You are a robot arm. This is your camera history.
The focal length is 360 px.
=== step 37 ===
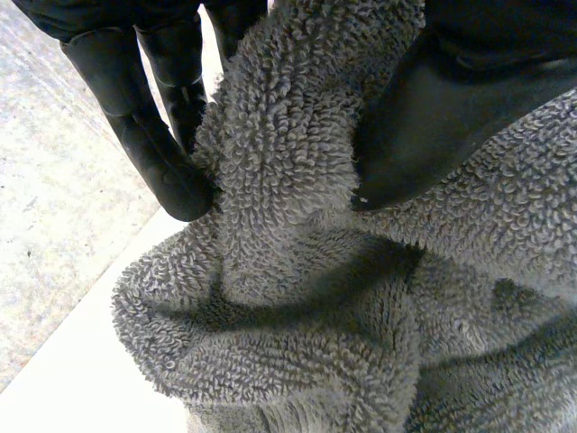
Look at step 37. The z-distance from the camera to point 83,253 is 53.5 cm.
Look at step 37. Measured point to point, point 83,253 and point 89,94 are 24.0 cm apart.
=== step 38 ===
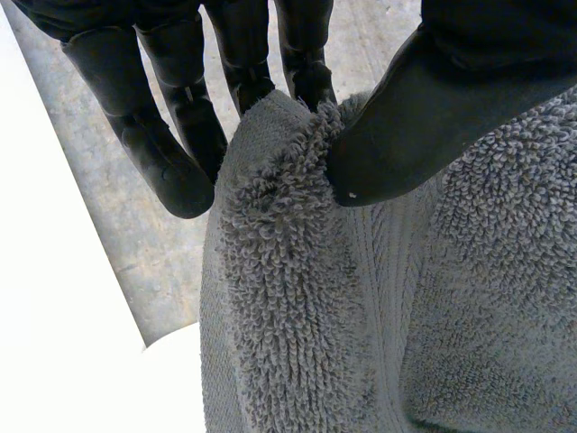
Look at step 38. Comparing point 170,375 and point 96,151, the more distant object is point 96,151.
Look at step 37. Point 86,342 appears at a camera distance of 44.7 cm.
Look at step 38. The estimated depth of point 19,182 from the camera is 48.8 cm.
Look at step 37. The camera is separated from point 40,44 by 48.0 cm.
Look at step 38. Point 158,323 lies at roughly 62.5 cm from the camera.
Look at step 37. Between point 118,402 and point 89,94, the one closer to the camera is point 118,402.
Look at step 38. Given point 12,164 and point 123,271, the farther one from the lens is point 123,271.
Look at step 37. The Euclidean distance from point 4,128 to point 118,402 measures 38.4 cm.
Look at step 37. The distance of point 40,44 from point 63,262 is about 30.6 cm.
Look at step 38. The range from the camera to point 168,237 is 61.9 cm.
